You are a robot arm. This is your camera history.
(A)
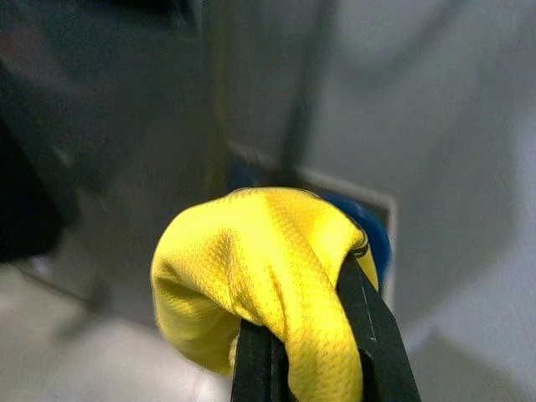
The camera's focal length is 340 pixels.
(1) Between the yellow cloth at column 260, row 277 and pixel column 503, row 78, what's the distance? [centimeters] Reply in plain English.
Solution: Straight-line distance, the yellow cloth at column 260, row 277 to pixel column 503, row 78: 70.0cm.
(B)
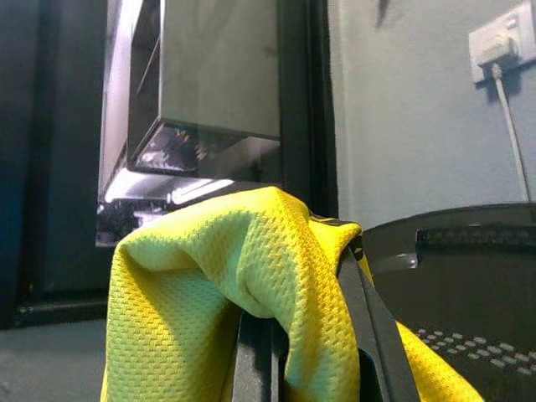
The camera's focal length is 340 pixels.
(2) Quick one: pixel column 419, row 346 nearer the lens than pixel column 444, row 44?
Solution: yes
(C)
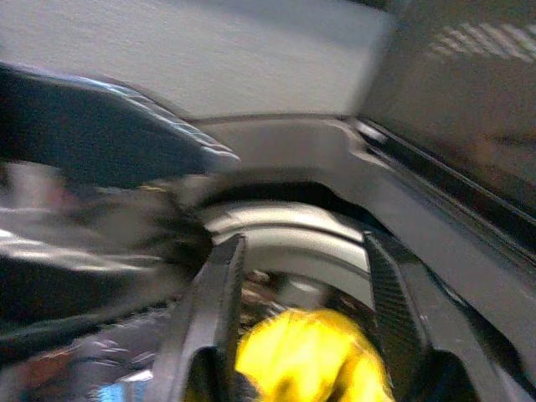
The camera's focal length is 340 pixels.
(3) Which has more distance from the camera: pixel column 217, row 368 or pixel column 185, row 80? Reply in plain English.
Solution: Depth comparison of pixel column 185, row 80 and pixel column 217, row 368: the farther is pixel column 185, row 80.
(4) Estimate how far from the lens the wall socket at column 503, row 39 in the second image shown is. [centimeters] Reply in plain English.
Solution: The range from the camera to the wall socket at column 503, row 39 in the second image shown is 47.7cm.
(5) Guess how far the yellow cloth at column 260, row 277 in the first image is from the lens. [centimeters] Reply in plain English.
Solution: From where the picture was taken, the yellow cloth at column 260, row 277 in the first image is about 6.3cm away.
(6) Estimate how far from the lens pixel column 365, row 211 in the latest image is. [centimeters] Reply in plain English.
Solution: The depth of pixel column 365, row 211 in the latest image is 45.4cm.
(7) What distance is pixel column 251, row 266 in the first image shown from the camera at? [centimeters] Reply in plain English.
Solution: The range from the camera to pixel column 251, row 266 in the first image shown is 6.4cm.
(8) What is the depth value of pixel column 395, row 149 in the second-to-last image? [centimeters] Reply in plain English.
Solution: The distance from the camera to pixel column 395, row 149 in the second-to-last image comes out to 64.5cm.
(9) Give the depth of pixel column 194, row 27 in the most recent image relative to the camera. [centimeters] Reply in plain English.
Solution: Looking through the camera, pixel column 194, row 27 in the most recent image is about 46.6cm away.
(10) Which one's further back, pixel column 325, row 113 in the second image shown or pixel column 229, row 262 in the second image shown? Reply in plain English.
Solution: Checking pixel column 325, row 113 in the second image shown against pixel column 229, row 262 in the second image shown, the farther from the camera turns out to be pixel column 325, row 113 in the second image shown.
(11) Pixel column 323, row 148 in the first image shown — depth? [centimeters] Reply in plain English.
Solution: The distance from the camera to pixel column 323, row 148 in the first image shown comes out to 92.5cm.
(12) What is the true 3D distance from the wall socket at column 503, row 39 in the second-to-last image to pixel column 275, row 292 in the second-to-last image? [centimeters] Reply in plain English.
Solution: The distance separating the wall socket at column 503, row 39 in the second-to-last image and pixel column 275, row 292 in the second-to-last image is roughly 58.3cm.
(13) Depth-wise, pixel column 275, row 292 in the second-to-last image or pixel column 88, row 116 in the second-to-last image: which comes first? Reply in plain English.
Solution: Comparing pixel column 275, row 292 in the second-to-last image and pixel column 88, row 116 in the second-to-last image, the smaller distance from the camera belongs to pixel column 275, row 292 in the second-to-last image.
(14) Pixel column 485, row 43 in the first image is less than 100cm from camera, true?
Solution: yes
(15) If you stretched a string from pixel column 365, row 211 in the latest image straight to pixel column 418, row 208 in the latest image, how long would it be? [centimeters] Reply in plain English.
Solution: The direct distance between pixel column 365, row 211 in the latest image and pixel column 418, row 208 in the latest image works out to 8.4cm.
